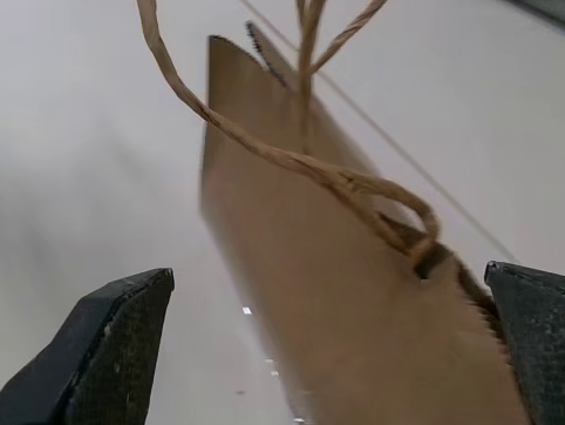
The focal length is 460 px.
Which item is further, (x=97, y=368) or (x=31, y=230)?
(x=31, y=230)

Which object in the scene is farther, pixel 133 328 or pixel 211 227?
pixel 211 227

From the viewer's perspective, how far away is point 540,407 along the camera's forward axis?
80 mm

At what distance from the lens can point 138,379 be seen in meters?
0.079

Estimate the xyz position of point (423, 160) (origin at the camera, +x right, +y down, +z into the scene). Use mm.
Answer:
(98, -36, 322)

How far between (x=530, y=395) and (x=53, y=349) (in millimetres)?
84

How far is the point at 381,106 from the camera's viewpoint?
36.1cm

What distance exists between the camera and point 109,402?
0.067 metres

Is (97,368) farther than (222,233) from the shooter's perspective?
No

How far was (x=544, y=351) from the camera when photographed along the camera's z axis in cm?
7.9

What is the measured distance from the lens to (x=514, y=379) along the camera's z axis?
0.095 m

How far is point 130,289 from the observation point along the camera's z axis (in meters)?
0.082

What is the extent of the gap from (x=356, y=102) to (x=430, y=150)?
0.073 metres

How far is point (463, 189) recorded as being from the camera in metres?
0.302

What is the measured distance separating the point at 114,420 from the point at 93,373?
0.010 metres

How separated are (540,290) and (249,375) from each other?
176 mm

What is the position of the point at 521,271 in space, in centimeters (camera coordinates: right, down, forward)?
(4.8, 1.2, 9.1)

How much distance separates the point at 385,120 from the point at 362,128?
1.9 cm

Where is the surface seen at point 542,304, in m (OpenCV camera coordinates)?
(0.046, 0.016, 0.081)

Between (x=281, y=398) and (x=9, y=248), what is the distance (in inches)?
8.47

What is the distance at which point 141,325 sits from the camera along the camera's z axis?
0.269ft
